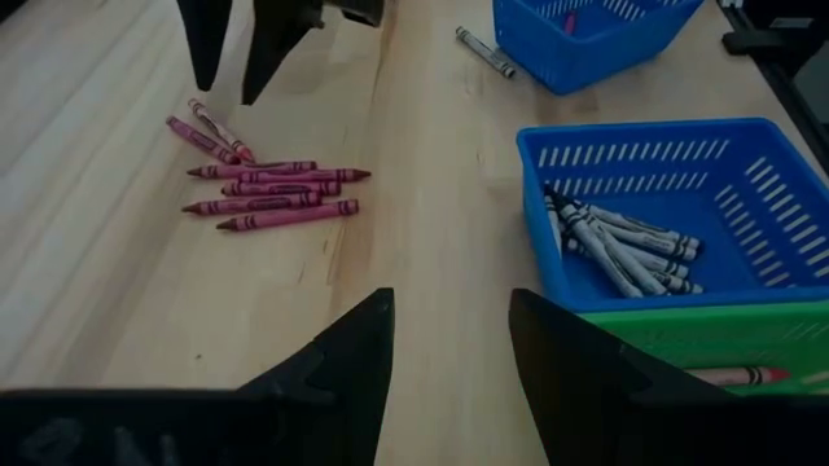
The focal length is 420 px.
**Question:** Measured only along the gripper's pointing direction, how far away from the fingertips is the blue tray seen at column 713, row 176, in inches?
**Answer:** It's 6.6 in.

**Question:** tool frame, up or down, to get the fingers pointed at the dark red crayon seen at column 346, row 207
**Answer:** You'd move down.

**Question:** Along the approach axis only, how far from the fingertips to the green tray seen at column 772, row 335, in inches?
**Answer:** Around 2.7 in forward.

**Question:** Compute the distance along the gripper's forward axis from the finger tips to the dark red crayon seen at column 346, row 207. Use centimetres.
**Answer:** The dark red crayon seen at column 346, row 207: 16.9 cm.

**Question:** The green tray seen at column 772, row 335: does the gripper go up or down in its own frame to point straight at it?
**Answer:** It's down in the gripper's frame.

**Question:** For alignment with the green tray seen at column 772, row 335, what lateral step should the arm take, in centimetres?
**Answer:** That's 15.3 cm right.

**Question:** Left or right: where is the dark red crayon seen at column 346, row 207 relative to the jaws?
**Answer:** I'd say left.

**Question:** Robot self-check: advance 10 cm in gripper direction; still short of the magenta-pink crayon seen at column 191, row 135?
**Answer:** yes

